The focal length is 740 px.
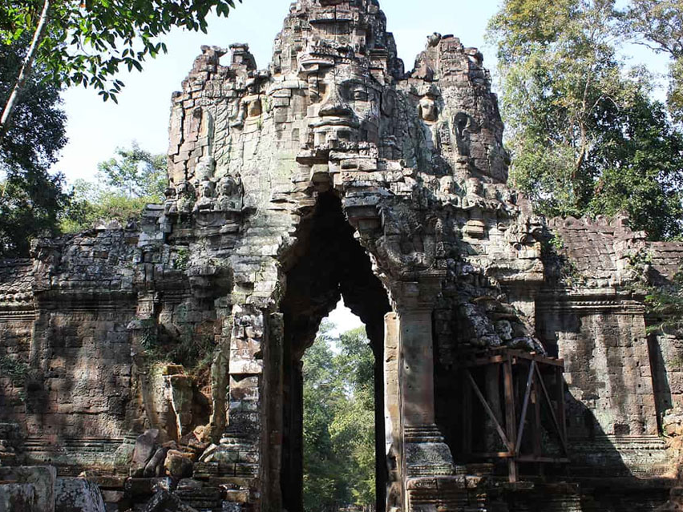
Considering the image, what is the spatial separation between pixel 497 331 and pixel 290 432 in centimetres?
527

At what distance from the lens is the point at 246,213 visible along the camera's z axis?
12.7 meters

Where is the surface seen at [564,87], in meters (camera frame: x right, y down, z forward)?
(7.13, -5.38, 23.60)

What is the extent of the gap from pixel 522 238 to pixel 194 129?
21.5ft

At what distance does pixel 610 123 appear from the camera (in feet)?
78.1

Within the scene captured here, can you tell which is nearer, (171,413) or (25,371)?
(171,413)

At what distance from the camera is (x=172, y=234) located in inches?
515

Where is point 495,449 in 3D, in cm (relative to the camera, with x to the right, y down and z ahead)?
(243, 306, 1165)

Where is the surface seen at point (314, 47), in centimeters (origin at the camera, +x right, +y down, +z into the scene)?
(-49, -378, 1334)

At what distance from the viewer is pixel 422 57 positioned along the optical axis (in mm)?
15373

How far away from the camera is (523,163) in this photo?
23.8 m

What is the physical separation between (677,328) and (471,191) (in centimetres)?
473

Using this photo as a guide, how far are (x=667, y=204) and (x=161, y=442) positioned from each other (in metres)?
16.8

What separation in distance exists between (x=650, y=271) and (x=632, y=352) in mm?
1667

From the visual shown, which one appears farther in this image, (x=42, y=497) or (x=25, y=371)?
(x=25, y=371)

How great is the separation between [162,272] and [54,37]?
421 centimetres

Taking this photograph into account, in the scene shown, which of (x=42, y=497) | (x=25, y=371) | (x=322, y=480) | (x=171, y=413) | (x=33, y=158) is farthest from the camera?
(x=322, y=480)

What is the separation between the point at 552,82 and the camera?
79.5 feet

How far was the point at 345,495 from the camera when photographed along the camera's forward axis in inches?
1381

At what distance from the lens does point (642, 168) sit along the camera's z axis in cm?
2199

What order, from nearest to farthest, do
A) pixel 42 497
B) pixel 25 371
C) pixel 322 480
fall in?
pixel 42 497 → pixel 25 371 → pixel 322 480

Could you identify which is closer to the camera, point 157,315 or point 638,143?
point 157,315

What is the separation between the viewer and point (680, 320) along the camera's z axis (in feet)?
42.4
